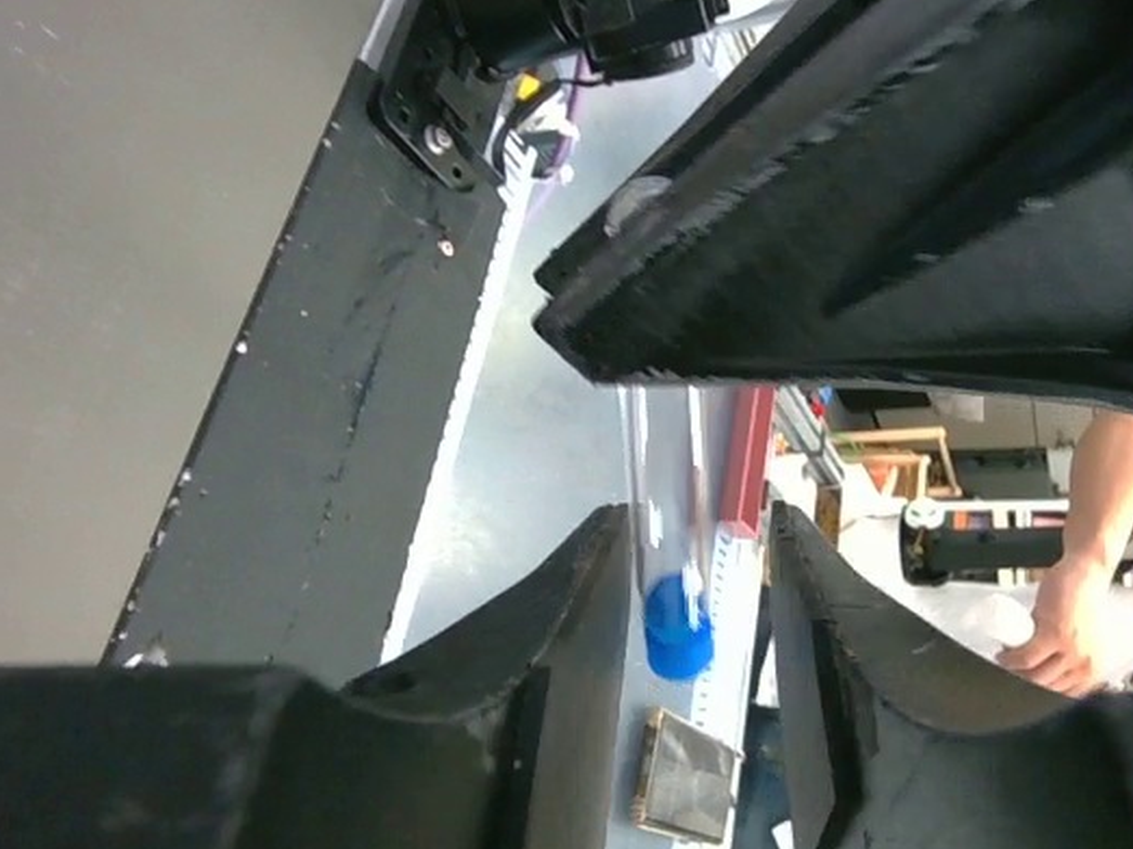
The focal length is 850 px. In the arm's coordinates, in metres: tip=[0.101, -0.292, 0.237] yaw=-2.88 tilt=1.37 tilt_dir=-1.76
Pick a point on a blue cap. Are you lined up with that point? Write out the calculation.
Blue cap: at (676, 646)
Going straight down, the gripper lands at: (4, 549)
Error right in the image ≈ -0.001 m
Error up in the image ≈ -0.020 m
Image right, in the arm's axes = (cos(yaw), sin(yaw)) = (cos(-2.88), sin(-2.88)) = (-0.966, -0.259)
Image up, in the arm's axes = (-sin(yaw), cos(yaw)) = (0.259, -0.966)
Move = error right × image right + error up × image up = -0.001 × (-0.966, -0.259) + (-0.020) × (0.259, -0.966) = (-0.004, 0.020) m
Target = tip + move = (0.101, -0.292) + (-0.004, 0.020) = (0.097, -0.272) m
Length of the move = √((-0.004)² + 0.020²) = 0.02040 m
Lined up (within 0.02 m)? 0.02040 ≥ 0.02, so no
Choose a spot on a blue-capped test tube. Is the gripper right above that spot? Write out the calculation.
Blue-capped test tube: at (663, 436)
Going straight down, the gripper lands at: (4, 549)
Error right in the image ≈ -0.028 m (measured parallel to the ground, though from here the point appears right of the landing spot)
Error up in the image ≈ 0.011 m
Image right, in the arm's axes = (cos(yaw), sin(yaw)) = (cos(-2.88), sin(-2.88)) = (-0.966, -0.259)
Image up, in the arm's axes = (-sin(yaw), cos(yaw)) = (0.259, -0.966)
Move = error right × image right + error up × image up = -0.028 × (-0.966, -0.259) + 0.011 × (0.259, -0.966) = (0.030, -0.003) m
Target = tip + move = (0.101, -0.292) + (0.030, -0.003) = (0.131, -0.295) m
Length of the move = √(0.030² + (-0.003)²) = 0.030 m
Lined up (within 0.02 m)? 0.030 ≥ 0.02, so no
